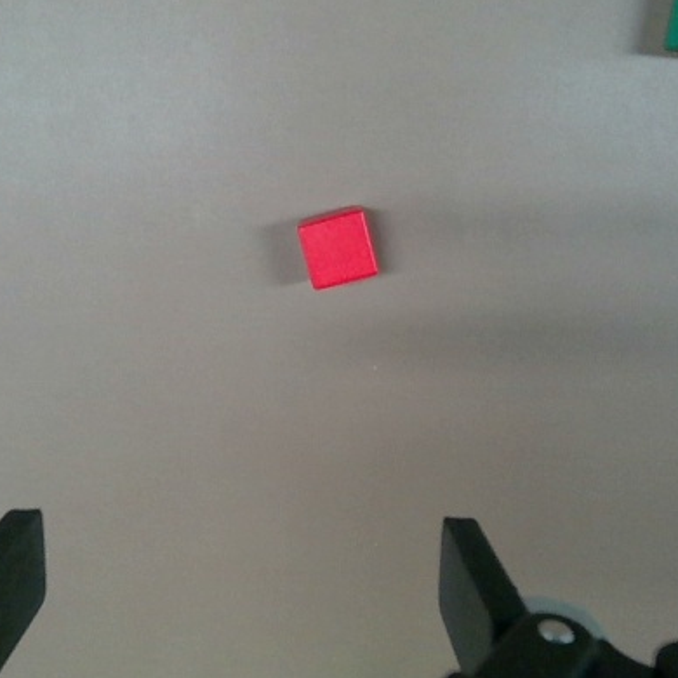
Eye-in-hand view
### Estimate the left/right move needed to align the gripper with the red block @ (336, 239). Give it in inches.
1.9 in to the right

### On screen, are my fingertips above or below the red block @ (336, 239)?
below

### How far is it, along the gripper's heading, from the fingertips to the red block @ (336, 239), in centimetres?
about 33.8 cm

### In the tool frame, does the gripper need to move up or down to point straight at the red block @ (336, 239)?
up

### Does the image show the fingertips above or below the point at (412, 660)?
above

